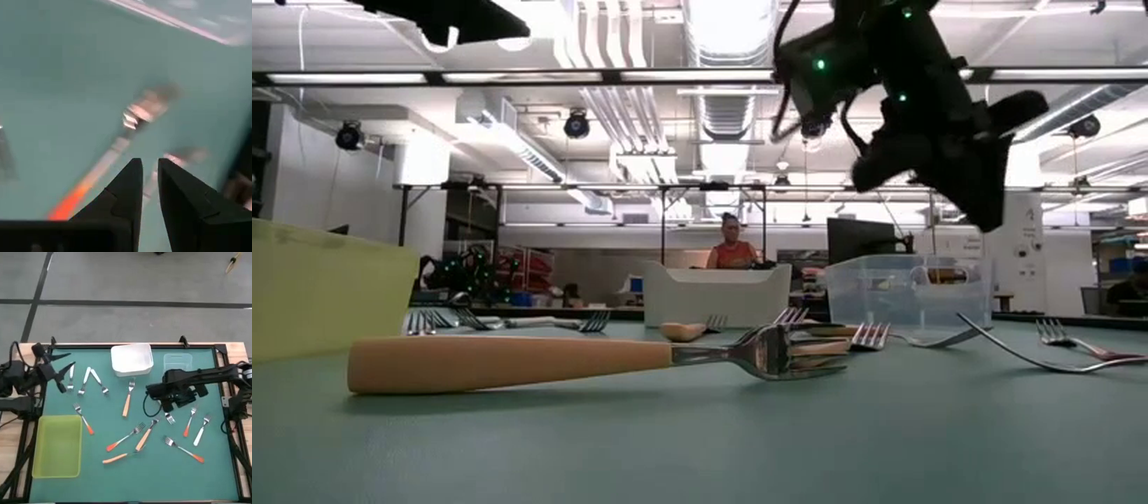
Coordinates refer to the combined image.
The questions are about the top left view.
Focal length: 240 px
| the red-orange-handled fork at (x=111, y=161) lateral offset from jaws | Left: 3.1 centimetres |
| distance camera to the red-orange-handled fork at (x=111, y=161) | 23.3 centimetres |
